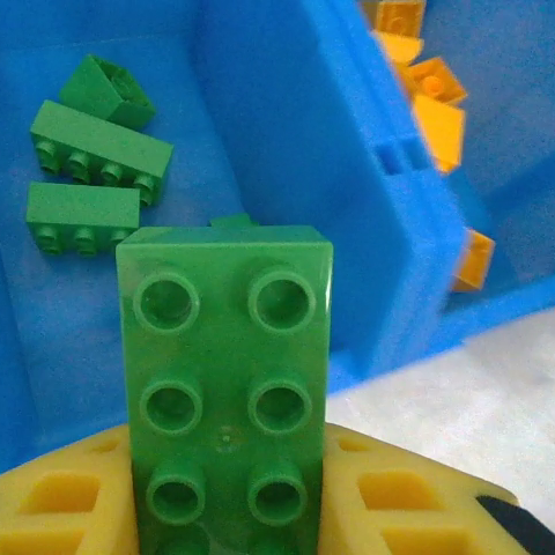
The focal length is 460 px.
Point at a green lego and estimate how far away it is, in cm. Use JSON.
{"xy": [226, 305], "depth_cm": 6.8}
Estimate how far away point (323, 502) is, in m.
0.07
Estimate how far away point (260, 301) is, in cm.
6.8
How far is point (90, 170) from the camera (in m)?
0.22
